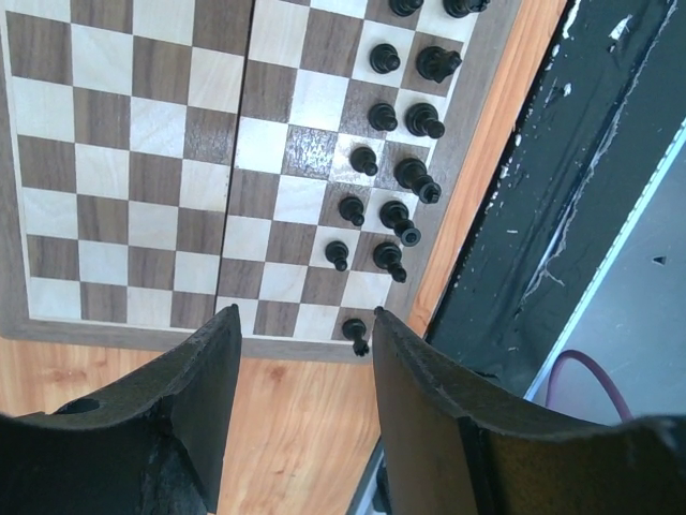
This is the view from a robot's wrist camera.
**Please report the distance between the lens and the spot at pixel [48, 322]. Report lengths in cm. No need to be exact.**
~30cm.

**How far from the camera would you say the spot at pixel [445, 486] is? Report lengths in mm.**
~72mm.

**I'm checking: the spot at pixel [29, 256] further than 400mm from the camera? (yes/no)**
No.

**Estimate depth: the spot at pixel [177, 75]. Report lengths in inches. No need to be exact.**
~10in.

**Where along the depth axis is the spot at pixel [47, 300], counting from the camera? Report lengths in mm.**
~292mm.

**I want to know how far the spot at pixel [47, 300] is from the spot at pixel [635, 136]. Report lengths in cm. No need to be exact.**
~42cm.

